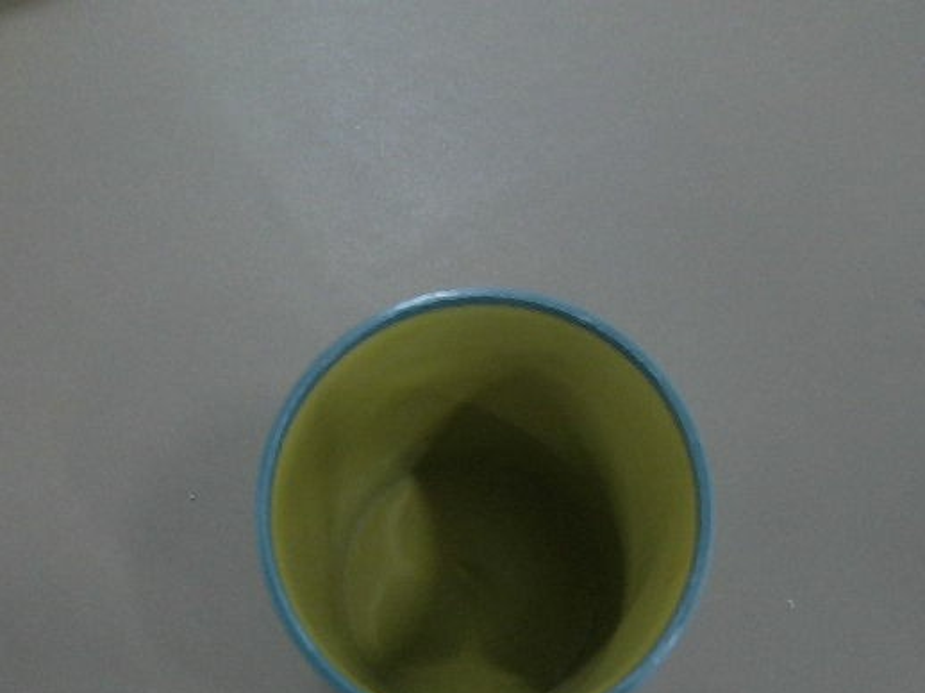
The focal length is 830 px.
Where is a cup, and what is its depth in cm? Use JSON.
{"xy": [484, 517], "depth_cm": 24.1}
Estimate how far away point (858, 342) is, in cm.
26.9
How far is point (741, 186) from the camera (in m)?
0.29
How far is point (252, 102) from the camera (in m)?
0.29
